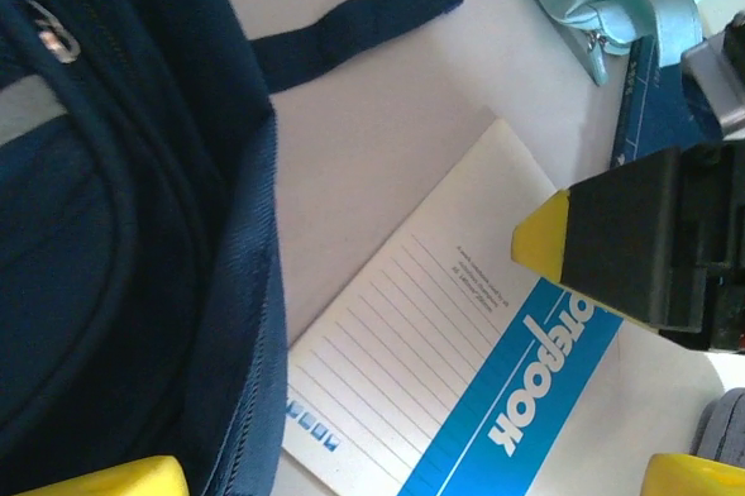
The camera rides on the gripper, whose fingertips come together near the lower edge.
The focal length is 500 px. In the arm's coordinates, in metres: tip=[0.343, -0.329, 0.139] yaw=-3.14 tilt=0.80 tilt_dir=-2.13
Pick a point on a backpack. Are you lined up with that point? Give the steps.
Backpack: at (105, 72)
Spot straight below the gripper: (295, 440)
Error right in the picture ≈ -0.061 m
Error up in the picture ≈ 0.093 m
Picture right, in the arm's axes = (cos(yaw), sin(yaw)) = (cos(-3.14), sin(-3.14)) = (-1.000, -0.002)
Picture up, in the arm's axes = (-sin(yaw), cos(yaw)) = (0.002, -1.000)
Move = error right × picture right + error up × picture up = -0.061 × (-1.000, -0.002) + 0.093 × (0.002, -1.000) = (0.061, -0.093) m
New position = tip + move = (0.343, -0.329) + (0.061, -0.093) = (0.404, -0.422) m
Length of the move = √(0.061² + (-0.093)²) = 0.111 m
Lined up (within 0.02 m)? 0.111 ≥ 0.02, so no
